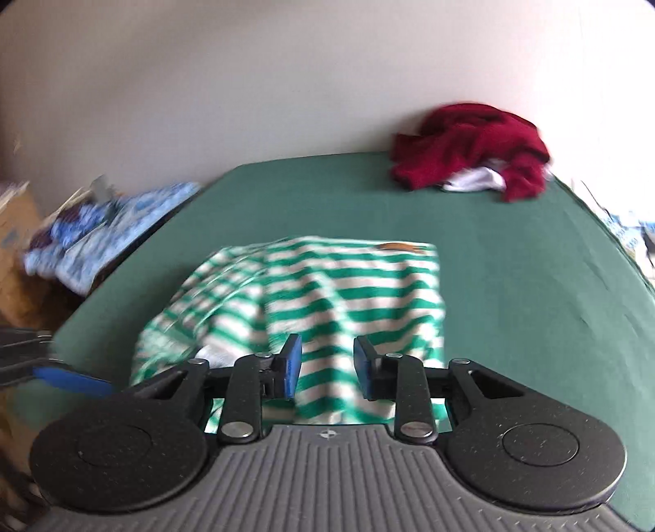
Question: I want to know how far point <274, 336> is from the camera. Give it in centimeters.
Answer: 20.2 cm

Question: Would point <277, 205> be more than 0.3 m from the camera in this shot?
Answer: Yes

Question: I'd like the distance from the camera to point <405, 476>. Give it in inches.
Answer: 1.8 in

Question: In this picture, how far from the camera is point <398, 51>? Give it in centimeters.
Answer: 52.3 cm

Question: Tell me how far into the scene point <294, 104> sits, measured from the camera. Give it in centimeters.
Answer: 63.7 cm

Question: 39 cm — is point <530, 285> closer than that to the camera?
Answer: Yes

